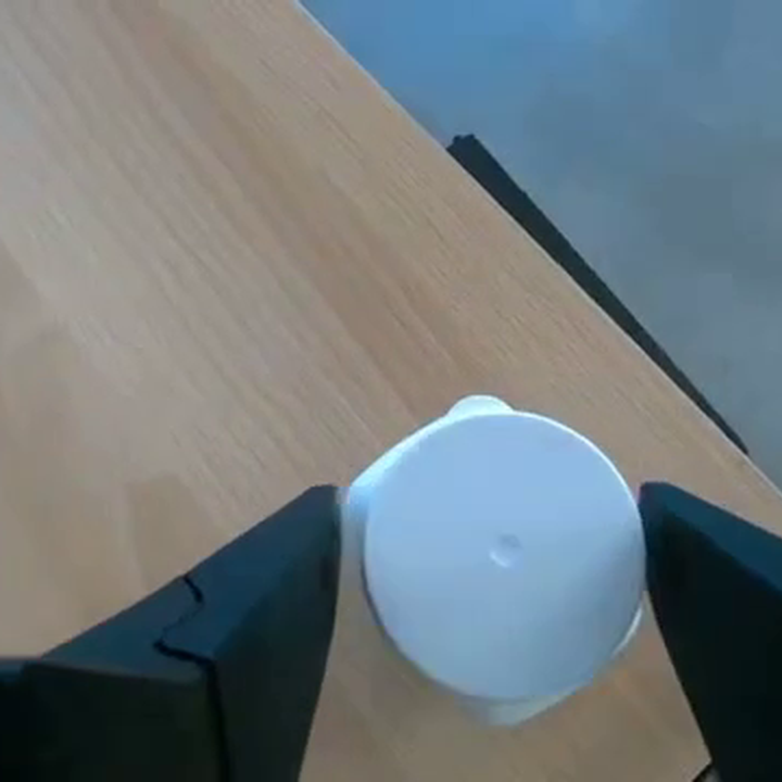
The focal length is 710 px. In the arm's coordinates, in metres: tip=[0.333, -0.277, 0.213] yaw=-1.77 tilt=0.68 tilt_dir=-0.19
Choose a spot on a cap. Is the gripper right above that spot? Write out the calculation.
Cap: pixel (376, 555)
Going straight down, the gripper lands at: (500, 512)
Gap right in the picture ≈ -0.018 m
Gap up in the picture ≈ -0.008 m
Picture right, in the arm's axes = (cos(yaw), sin(yaw)) = (cos(-1.77), sin(-1.77)) = (-0.198, -0.980)
Picture up, in the arm's axes = (-sin(yaw), cos(yaw)) = (0.980, -0.198)
Move = gap right × picture right + gap up × picture up = -0.018 × (-0.198, -0.980) + (-0.008) × (0.980, -0.198) = (-0.004, 0.019) m
Target = tip + move = (0.333, -0.277) + (-0.004, 0.019) = (0.329, -0.258) m
Distance to move = √((-0.004)² + 0.019²) = 0.019 m
Lined up (within 0.02 m)? 0.019 < 0.02, so yes
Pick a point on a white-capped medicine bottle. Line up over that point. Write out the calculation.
White-capped medicine bottle: pixel (496, 546)
Going straight down, the gripper lands at: (500, 512)
Gap right in the picture ≈ -0.002 m
Gap up in the picture ≈ -0.006 m
Picture right, in the arm's axes = (cos(yaw), sin(yaw)) = (cos(-1.77), sin(-1.77)) = (-0.198, -0.980)
Picture up, in the arm's axes = (-sin(yaw), cos(yaw)) = (0.980, -0.198)
Move = gap right × picture right + gap up × picture up = -0.002 × (-0.198, -0.980) + (-0.006) × (0.980, -0.198) = (-0.005, 0.003) m
Target = tip + move = (0.333, -0.277) + (-0.005, 0.003) = (0.328, -0.274) m
Distance to move = √((-0.005)² + 0.003²) = 0.006 m
Lined up to begin with (within 0.02 m)? 0.006 < 0.02, so yes
